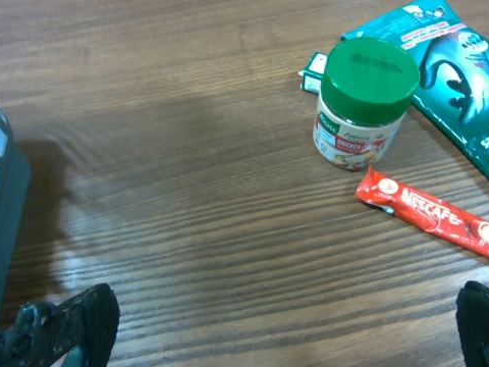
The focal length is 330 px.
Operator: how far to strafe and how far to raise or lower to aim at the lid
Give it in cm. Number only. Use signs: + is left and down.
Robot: (-5.5, -3.9)
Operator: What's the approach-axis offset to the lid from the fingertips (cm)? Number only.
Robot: 16.1
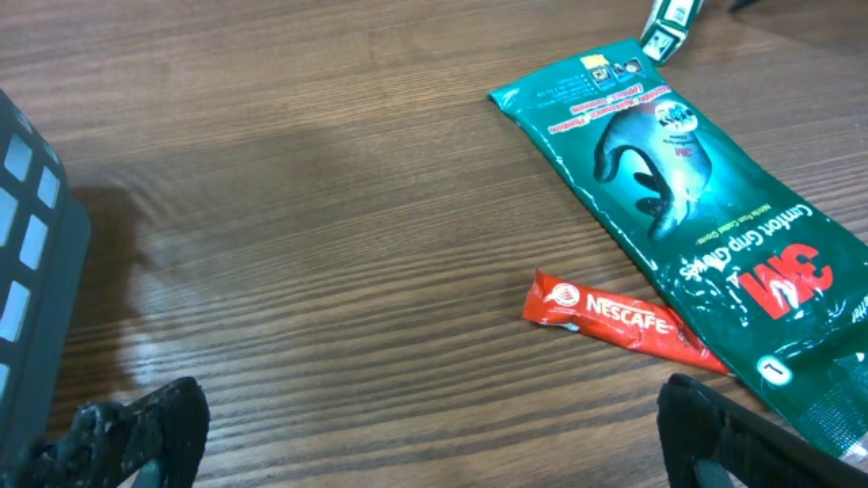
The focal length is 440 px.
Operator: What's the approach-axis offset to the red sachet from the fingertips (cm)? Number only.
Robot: 12.9
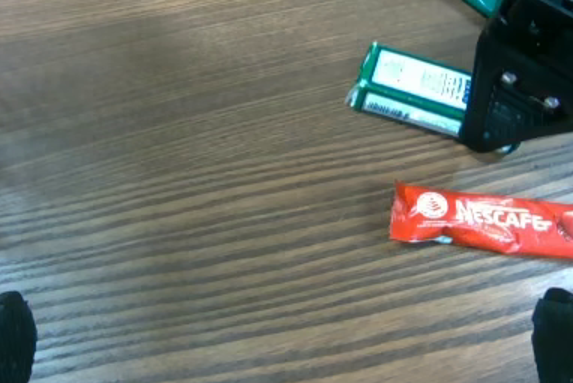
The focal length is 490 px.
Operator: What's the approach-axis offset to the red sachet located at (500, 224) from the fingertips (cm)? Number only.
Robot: 13.3
